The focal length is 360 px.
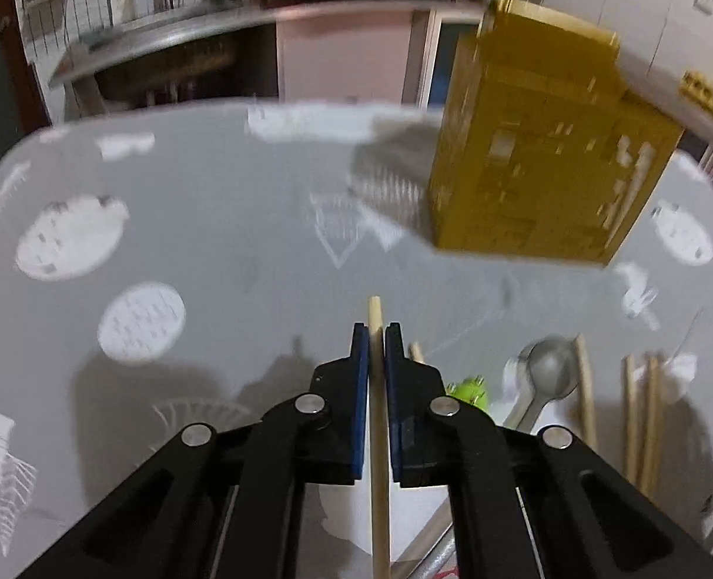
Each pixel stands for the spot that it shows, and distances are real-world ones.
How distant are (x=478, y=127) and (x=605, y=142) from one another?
3.26 inches

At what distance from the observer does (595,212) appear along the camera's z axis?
8.07 inches

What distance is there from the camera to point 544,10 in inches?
6.45

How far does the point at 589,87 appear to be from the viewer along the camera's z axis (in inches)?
7.84

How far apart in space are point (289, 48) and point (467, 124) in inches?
36.43

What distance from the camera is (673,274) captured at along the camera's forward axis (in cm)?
23.8

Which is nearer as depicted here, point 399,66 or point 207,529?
point 207,529

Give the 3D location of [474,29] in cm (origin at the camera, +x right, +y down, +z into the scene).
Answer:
(47.0, -103.6, 112.9)

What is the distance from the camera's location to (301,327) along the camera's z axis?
204 mm

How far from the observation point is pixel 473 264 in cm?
23.7

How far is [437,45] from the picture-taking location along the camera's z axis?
1.095m

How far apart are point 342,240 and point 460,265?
8.1 centimetres

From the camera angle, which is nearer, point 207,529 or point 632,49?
point 207,529

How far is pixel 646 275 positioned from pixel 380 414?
0.895ft

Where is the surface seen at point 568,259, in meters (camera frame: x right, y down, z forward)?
(0.160, -0.019, 0.241)

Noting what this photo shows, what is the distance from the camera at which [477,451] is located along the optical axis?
59mm

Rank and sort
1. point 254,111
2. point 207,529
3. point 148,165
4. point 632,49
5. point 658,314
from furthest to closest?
1. point 632,49
2. point 254,111
3. point 148,165
4. point 658,314
5. point 207,529
